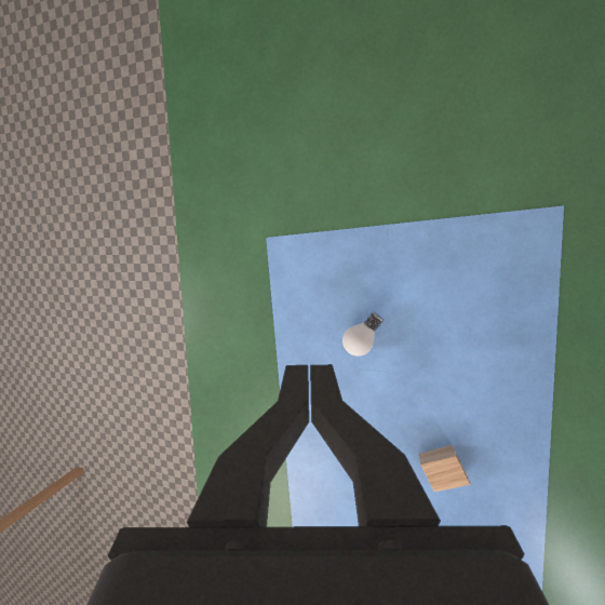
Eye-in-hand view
Q1. Is it more than 0.4 metres from the camera to the bulb at (362, 335)? Write 1 for yes and 0 for no.
A1. 0

Q2. Which is further off, the block at (443, 469) or point (15, 61)?
A2. Point (15, 61).

Q3. In the actual world, the block at (443, 469) is how far from the bulb at (362, 335)? (Unit: meters)
A3. Approximately 0.182 metres.

Q4. Work out whether point (576, 96) or point (207, 330) is the more distant one.
A4. Point (207, 330).

Q5. Hey, which is nearer the camera, point (532, 433) or point (83, 83)?
A5. Point (532, 433).

